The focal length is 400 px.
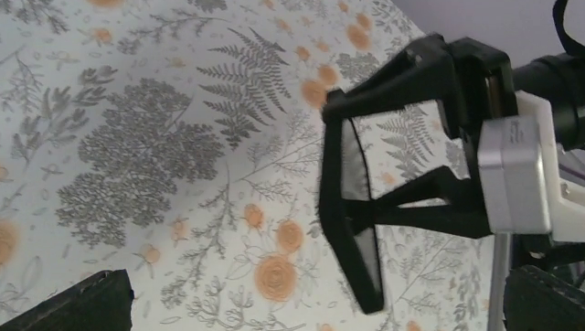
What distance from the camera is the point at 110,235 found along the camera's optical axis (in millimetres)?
290

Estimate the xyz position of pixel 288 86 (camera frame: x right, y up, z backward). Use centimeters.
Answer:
(-0.4, 8.9, -43.9)

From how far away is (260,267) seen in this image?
0.340m

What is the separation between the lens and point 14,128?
28.4cm

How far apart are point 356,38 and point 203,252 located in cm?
37.1

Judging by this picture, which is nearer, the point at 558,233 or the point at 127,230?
the point at 558,233

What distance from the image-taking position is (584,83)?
0.203m

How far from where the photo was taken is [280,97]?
426 millimetres

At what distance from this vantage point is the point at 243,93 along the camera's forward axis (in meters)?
0.402

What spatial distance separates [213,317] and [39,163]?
16.7 cm

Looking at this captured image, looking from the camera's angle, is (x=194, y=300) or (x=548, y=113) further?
(x=194, y=300)

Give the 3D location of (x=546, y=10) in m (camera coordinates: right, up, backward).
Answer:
(0.410, 0.250, -0.607)

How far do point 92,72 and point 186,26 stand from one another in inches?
4.32

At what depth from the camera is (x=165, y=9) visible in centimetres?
39.2

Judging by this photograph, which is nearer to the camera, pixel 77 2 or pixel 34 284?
pixel 34 284

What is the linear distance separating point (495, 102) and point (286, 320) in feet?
0.776

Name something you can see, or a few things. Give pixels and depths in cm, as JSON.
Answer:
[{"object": "phone", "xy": [365, 249], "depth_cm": 19.9}]

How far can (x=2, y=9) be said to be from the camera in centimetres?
31.0
